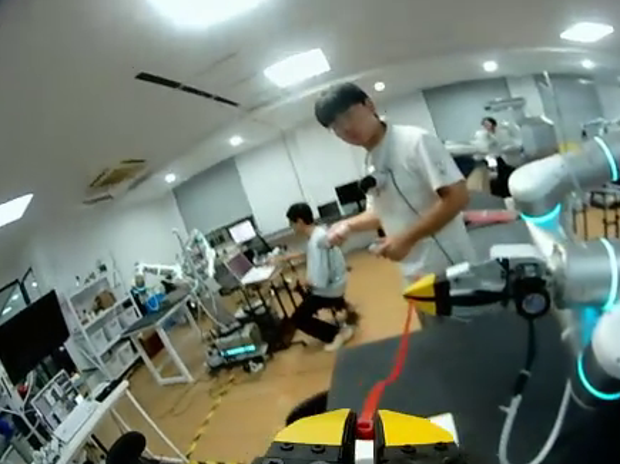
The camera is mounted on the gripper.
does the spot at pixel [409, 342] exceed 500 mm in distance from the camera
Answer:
Yes.
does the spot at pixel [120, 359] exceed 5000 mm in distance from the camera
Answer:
No.
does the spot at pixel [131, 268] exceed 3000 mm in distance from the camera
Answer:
Yes.
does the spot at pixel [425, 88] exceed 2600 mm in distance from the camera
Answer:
Yes.
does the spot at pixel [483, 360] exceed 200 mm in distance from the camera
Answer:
Yes.
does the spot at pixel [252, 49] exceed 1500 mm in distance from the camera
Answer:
Yes.
